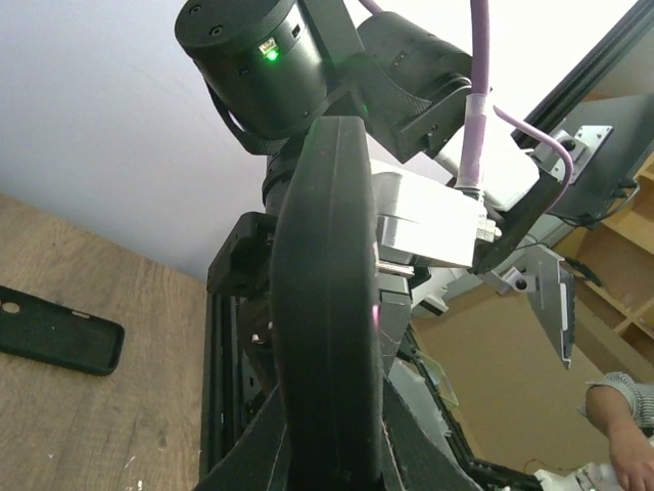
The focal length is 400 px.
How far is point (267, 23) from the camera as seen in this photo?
165mm

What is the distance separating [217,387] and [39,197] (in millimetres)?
413

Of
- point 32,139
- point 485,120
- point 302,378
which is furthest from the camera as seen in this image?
point 32,139

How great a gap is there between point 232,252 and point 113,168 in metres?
0.559

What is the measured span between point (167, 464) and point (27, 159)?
0.491m

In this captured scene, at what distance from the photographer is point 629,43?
0.680 metres

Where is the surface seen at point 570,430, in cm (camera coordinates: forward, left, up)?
(257.2, -155.7, -117.6)

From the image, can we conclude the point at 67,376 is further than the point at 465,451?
No

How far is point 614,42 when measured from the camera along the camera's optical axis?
2.230 ft

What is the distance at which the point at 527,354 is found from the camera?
9.853 ft

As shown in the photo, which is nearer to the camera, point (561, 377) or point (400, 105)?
point (400, 105)

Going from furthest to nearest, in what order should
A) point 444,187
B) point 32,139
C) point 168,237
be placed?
point 168,237 > point 32,139 > point 444,187

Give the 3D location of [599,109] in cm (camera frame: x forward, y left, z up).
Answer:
(76.1, -51.6, 26.7)

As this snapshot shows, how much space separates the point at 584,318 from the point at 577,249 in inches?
30.64

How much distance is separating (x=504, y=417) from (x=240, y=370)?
2.833 metres

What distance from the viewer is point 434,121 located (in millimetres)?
224

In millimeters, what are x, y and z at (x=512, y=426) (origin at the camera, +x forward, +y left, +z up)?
(2782, -1272, -1240)

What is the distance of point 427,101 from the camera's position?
21.6cm

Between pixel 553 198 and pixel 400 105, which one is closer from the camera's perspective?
pixel 400 105

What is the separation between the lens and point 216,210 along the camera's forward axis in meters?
0.708

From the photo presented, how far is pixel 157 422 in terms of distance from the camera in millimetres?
444

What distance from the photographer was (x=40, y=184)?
0.614m

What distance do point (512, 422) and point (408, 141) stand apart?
3125 millimetres
